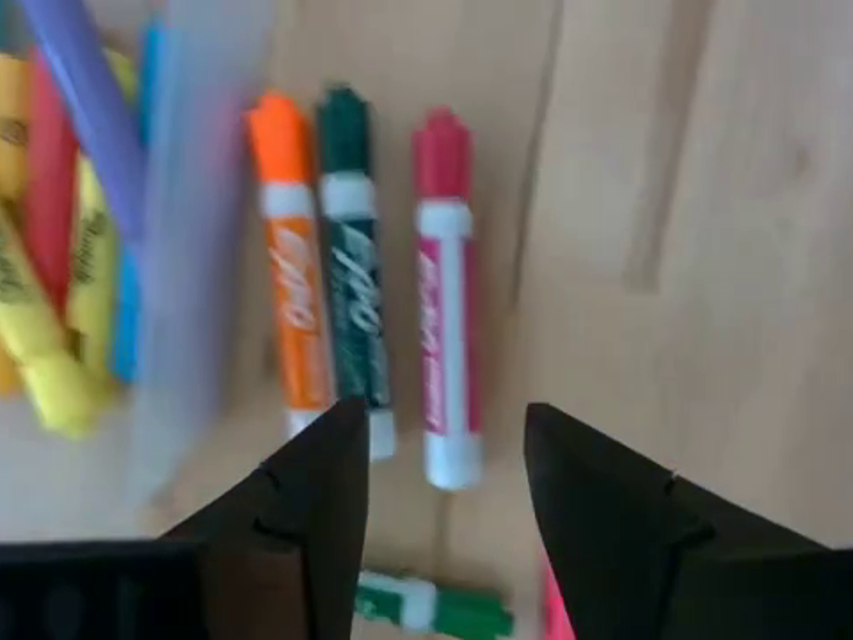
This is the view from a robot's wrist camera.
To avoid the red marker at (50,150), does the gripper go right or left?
Right

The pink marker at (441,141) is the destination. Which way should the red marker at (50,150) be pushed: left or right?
Right

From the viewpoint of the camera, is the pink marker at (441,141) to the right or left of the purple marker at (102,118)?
Right

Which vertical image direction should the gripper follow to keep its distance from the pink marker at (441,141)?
Down

